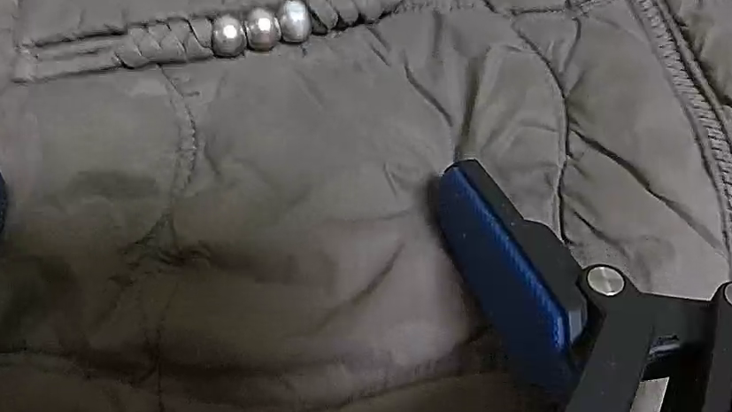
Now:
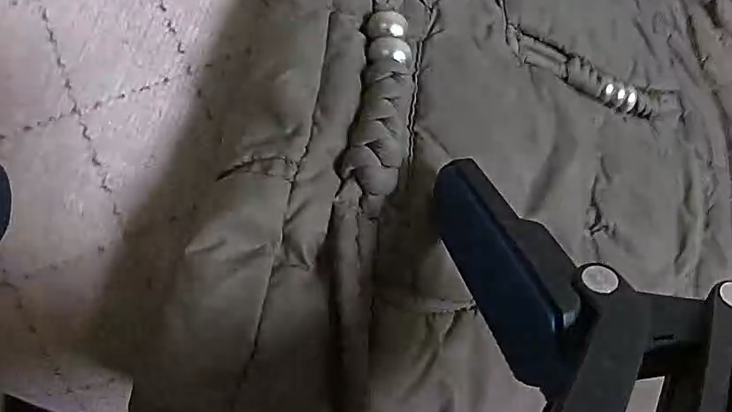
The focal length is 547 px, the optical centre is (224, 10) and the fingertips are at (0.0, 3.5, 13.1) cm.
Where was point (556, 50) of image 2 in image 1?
[101, 38]
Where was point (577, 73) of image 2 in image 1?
[137, 47]
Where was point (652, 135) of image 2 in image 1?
[372, 46]
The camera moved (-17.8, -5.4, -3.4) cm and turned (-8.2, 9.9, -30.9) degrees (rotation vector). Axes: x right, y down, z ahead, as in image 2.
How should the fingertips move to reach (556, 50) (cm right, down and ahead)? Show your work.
Same point in image 1: (101, 38)
Lens distortion: too large to triangulate
Depth: about 17.7 cm
Right of the camera: about 12.4 cm
Down from the camera: about 1.5 cm
Offset = (right, down, depth) - fingertips = (12.4, 1.5, 17.7) - (0.0, 3.5, 13.1) = (12.4, -2.0, 4.6) cm
Between the fingers? no
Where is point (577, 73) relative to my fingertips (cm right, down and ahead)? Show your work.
Same point in image 1: (137, 47)
Lens distortion: too large to triangulate
Depth: about 17.5 cm
Right of the camera: about 13.4 cm
Down from the camera: about 2.4 cm
Offset = (right, down, depth) - fingertips = (13.4, 2.4, 17.5) - (0.0, 3.5, 13.1) = (13.4, -1.1, 4.4) cm
Between the fingers? no
